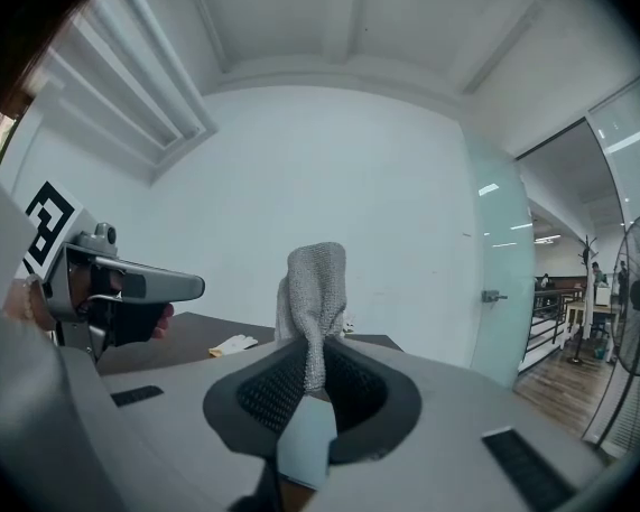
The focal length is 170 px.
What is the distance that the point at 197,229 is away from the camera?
93.8 cm

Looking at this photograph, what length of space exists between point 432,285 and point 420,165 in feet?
2.85

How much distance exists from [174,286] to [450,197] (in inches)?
60.35

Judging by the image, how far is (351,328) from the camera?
25.46 inches

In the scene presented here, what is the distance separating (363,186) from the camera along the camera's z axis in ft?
3.36

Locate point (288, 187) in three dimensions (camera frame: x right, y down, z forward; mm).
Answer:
(-191, -421, 992)

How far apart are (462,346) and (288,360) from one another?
4.913 feet

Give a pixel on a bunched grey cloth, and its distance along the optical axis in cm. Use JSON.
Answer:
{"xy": [315, 282], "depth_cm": 12.5}

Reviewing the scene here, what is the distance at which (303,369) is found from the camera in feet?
0.32

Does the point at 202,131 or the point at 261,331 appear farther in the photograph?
the point at 202,131

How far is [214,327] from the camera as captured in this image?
76.0cm

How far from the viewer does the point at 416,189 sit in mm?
1053

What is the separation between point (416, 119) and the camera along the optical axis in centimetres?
114.0

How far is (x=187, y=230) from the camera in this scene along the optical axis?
3.062 feet

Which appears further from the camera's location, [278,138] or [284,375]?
[278,138]

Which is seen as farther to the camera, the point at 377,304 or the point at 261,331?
the point at 377,304

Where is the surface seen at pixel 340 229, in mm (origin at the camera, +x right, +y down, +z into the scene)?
(119, -157, 986)

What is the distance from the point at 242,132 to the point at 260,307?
122.6cm
